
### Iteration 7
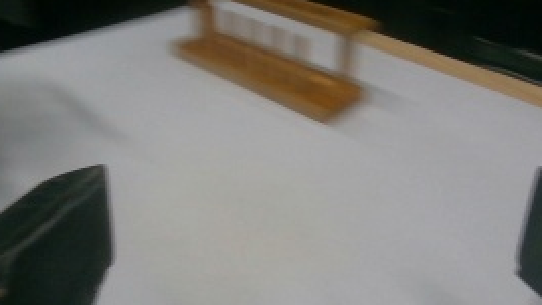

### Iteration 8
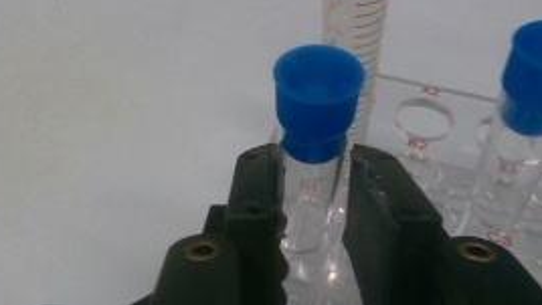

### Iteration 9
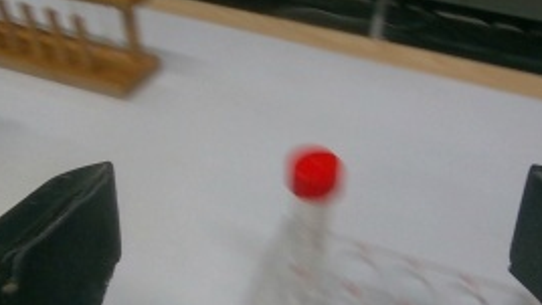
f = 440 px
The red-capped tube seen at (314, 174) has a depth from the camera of 16.4 cm.
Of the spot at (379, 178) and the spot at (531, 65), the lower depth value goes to the spot at (379, 178).
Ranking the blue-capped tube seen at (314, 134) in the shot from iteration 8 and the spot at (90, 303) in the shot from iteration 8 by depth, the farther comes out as the spot at (90, 303) in the shot from iteration 8.
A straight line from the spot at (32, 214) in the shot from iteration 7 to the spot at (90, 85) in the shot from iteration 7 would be 45.0 cm long.
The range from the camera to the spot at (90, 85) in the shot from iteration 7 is 48.0 cm.
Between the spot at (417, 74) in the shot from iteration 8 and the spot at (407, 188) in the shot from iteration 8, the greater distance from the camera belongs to the spot at (417, 74) in the shot from iteration 8.
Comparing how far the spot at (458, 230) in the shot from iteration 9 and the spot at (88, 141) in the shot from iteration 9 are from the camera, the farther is the spot at (88, 141) in the shot from iteration 9.
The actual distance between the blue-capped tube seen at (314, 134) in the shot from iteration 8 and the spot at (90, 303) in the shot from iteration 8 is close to 14.2 cm.
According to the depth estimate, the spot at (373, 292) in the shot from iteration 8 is 8.2 cm from the camera.
